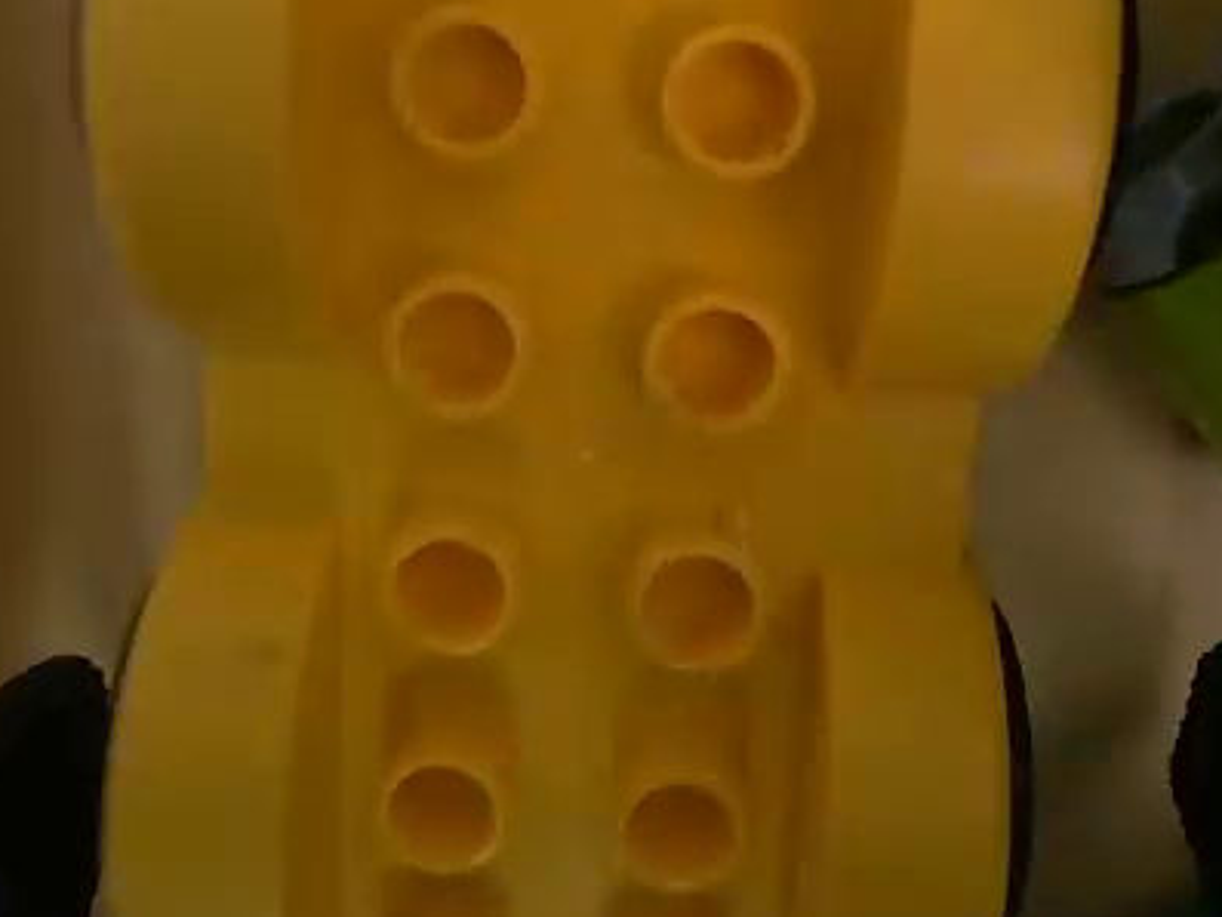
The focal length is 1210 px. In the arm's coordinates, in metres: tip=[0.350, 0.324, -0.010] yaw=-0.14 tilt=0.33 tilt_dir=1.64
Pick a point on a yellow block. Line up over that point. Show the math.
Yellow block: pixel (601, 72)
Going straight down, the gripper lands at: (651, 718)
Offset right in the picture ≈ -0.001 m
Offset up in the picture ≈ 0.049 m
Picture right, in the arm's axes = (cos(yaw), sin(yaw)) = (cos(-0.14), sin(-0.14)) = (0.990, -0.140)
Picture up, in the arm's axes = (-sin(yaw), cos(yaw)) = (0.140, 0.990)
Move = offset right × picture right + offset up × picture up = -0.001 × (0.990, -0.140) + 0.049 × (0.140, 0.990) = (0.006, 0.049) m
New position = tip + move = (0.350, 0.324) + (0.006, 0.049) = (0.356, 0.373) m
Length of the move = √(0.006² + 0.049²) = 0.049 m
Already lined up (within 0.02 m)? 0.049 ≥ 0.02, so no
